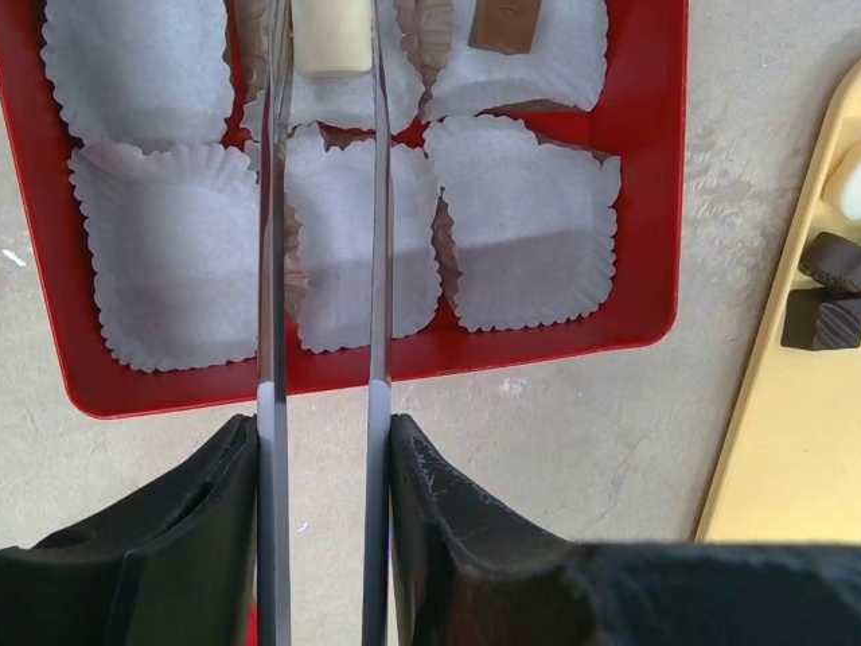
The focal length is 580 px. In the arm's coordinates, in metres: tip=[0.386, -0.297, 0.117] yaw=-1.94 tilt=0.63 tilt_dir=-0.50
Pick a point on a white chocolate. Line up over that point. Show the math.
White chocolate: pixel (334, 43)
Where the gripper would land: (319, 376)
Error right in the image ≈ 0.004 m
Error up in the image ≈ 0.099 m
Image right, in the arm's axes = (cos(yaw), sin(yaw)) = (cos(-1.94), sin(-1.94)) = (-0.361, -0.933)
Image up, in the arm's axes = (-sin(yaw), cos(yaw)) = (0.933, -0.361)
Move = error right × image right + error up × image up = 0.004 × (-0.361, -0.933) + 0.099 × (0.933, -0.361) = (0.091, -0.039) m
New position = tip + move = (0.386, -0.297) + (0.091, -0.039) = (0.477, -0.336) m
Distance to move = √(0.091² + (-0.039)²) = 0.099 m
Already lined up (within 0.02 m)? 0.099 ≥ 0.02, so no
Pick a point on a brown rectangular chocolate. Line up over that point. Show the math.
Brown rectangular chocolate: pixel (513, 39)
Where the gripper would land: (319, 376)
Error right in the image ≈ 0.071 m
Error up in the image ≈ 0.115 m
Image right, in the arm's axes = (cos(yaw), sin(yaw)) = (cos(-1.94), sin(-1.94)) = (-0.361, -0.933)
Image up, in the arm's axes = (-sin(yaw), cos(yaw)) = (0.933, -0.361)
Move = error right × image right + error up × image up = 0.071 × (-0.361, -0.933) + 0.115 × (0.933, -0.361) = (0.082, -0.108) m
New position = tip + move = (0.386, -0.297) + (0.082, -0.108) = (0.468, -0.405) m
Distance to move = √(0.082² + (-0.108)²) = 0.136 m
Already lined up (within 0.02 m)? 0.136 ≥ 0.02, so no
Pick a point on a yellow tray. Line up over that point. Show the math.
Yellow tray: pixel (817, 470)
Where the gripper would land: (319, 376)
Error right in the image ≈ 0.247 m
Error up in the image ≈ -0.072 m
Image right, in the arm's axes = (cos(yaw), sin(yaw)) = (cos(-1.94), sin(-1.94)) = (-0.361, -0.933)
Image up, in the arm's axes = (-sin(yaw), cos(yaw)) = (0.933, -0.361)
Move = error right × image right + error up × image up = 0.247 × (-0.361, -0.933) + (-0.072) × (0.933, -0.361) = (-0.156, -0.204) m
New position = tip + move = (0.386, -0.297) + (-0.156, -0.204) = (0.230, -0.501) m
Distance to move = √((-0.156)² + (-0.204)²) = 0.257 m
Already lined up (within 0.02 m)? 0.257 ≥ 0.02, so no
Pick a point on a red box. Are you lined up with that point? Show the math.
Red box: pixel (631, 128)
Where the gripper would land: (319, 376)
Error right in the image ≈ 0.110 m
Error up in the image ≈ 0.082 m
Image right, in the arm's axes = (cos(yaw), sin(yaw)) = (cos(-1.94), sin(-1.94)) = (-0.361, -0.933)
Image up, in the arm's axes = (-sin(yaw), cos(yaw)) = (0.933, -0.361)
Move = error right × image right + error up × image up = 0.110 × (-0.361, -0.933) + 0.082 × (0.933, -0.361) = (0.037, -0.132) m
New position = tip + move = (0.386, -0.297) + (0.037, -0.132) = (0.423, -0.429) m
Distance to move = √(0.037² + (-0.132)²) = 0.137 m
Lined up (within 0.02 m)? 0.137 ≥ 0.02, so no
